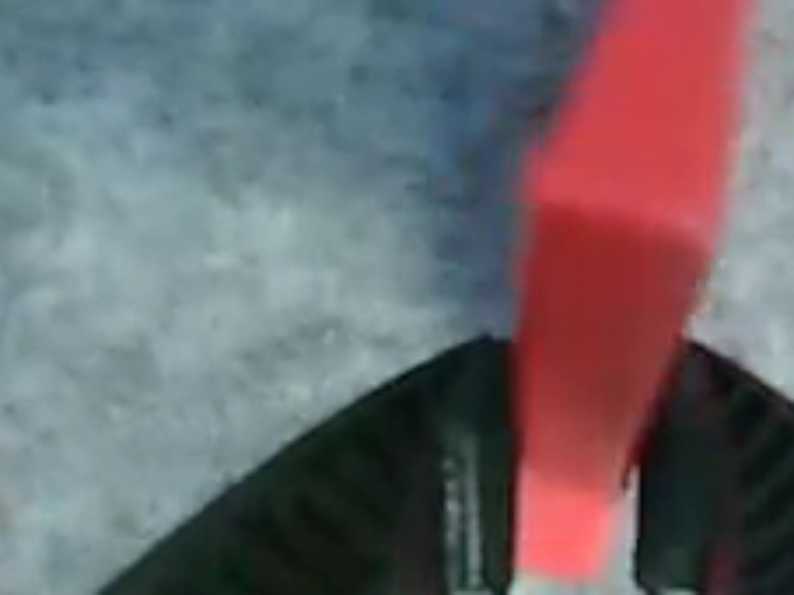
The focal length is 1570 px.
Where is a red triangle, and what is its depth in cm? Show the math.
Pixel: (631, 215)
Edge pixels: (525, 218), (715, 250)
Span in pixels = sqrt((715 - 525)**2 + (250 - 218)**2) = 193 px
Real span ~ 1.2 cm
Depth = focal length * real span / span in pixels = 1570 * 1.2 / 193 = 9.8 cm
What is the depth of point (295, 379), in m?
0.147
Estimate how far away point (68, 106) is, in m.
0.138
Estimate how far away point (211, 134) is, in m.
0.139
